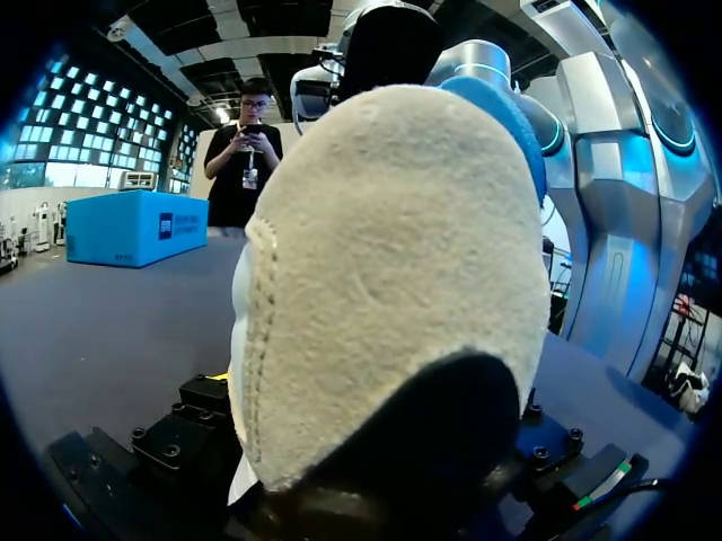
Q1. the depth at pixel column 179, row 383? Roughly is fine.
A1. Maybe 102 mm.

Q2. the depth at pixel column 549, row 232? Roughly is fine.
A2. Maybe 2213 mm.

Q3. the depth at pixel column 248, row 214? Roughly is fine.
A3. Maybe 1081 mm.

